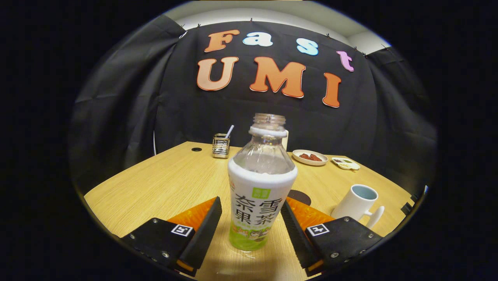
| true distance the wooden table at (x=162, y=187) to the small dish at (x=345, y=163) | 81.9 cm. |
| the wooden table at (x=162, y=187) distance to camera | 25.2 cm. |
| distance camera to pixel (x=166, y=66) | 61.4 cm. |
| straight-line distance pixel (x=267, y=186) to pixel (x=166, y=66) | 111.5 cm. |
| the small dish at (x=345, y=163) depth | 57.6 cm. |
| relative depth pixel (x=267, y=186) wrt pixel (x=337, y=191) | -23.2 cm. |
